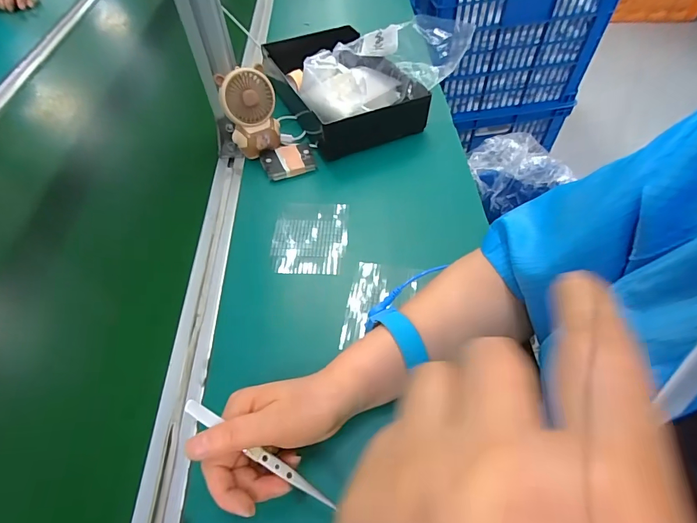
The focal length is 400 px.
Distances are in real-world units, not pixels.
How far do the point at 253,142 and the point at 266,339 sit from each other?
0.266 metres

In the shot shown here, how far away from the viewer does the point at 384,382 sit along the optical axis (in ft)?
0.997

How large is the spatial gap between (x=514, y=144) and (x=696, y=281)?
0.580 m

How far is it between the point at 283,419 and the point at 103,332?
569 millimetres

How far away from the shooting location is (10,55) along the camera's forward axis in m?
0.892

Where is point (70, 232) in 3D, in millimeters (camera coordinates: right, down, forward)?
(-472, -49, 656)

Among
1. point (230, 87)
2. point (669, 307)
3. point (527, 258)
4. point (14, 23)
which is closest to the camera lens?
point (669, 307)

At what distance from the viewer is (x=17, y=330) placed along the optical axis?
616 millimetres

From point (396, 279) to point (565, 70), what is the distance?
1.001m

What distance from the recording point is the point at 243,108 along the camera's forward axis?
1.622 feet

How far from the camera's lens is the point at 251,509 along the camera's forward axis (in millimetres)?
249

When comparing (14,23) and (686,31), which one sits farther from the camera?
(686,31)

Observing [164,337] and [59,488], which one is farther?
[164,337]

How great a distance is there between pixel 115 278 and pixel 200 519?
53.4 cm

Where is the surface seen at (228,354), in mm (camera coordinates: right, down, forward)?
(-116, 90, 376)

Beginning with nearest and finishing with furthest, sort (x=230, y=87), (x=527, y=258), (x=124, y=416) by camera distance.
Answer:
(x=527, y=258)
(x=230, y=87)
(x=124, y=416)

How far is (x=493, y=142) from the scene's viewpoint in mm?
727

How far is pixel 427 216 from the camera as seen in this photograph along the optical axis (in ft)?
1.598

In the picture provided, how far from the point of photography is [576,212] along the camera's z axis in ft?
0.946

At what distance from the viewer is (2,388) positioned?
0.591 m

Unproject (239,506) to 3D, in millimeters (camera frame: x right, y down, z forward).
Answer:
(-69, 155, 247)

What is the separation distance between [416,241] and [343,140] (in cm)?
19.0

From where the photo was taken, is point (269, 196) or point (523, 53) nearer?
point (269, 196)
